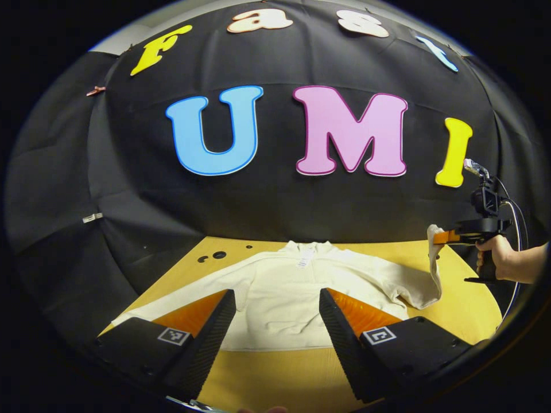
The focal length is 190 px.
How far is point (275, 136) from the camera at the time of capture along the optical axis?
0.501 meters

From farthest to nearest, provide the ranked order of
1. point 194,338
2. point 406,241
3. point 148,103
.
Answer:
point 406,241 > point 148,103 > point 194,338

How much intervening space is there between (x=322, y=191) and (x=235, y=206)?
308mm

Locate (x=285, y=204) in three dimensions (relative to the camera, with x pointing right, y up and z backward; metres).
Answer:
(0.034, 0.008, -0.614)

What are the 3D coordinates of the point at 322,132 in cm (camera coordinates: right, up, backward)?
(13.1, 23.7, -46.9)

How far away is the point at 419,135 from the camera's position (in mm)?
405

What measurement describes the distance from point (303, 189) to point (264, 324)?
0.453 metres

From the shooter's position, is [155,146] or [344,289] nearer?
[344,289]

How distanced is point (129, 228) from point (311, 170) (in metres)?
0.823

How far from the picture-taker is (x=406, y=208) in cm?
54.0

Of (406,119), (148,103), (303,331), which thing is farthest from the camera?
(148,103)

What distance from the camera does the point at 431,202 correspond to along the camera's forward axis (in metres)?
0.501

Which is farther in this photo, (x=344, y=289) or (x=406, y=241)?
(x=406, y=241)

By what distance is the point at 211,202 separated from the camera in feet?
2.157

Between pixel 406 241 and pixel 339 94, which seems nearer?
pixel 339 94

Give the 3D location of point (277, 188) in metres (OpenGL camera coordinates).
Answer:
(0.006, 0.066, -0.585)

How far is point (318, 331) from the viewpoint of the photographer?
12.13 inches

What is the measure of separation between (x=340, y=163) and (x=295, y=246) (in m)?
0.389

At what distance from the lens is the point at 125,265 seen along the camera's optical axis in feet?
2.004

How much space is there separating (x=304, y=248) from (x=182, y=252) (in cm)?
57.5

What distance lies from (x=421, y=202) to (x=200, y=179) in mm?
808

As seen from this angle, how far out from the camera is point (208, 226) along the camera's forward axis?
28.77 inches

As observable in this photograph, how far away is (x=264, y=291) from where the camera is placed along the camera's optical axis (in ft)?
1.553
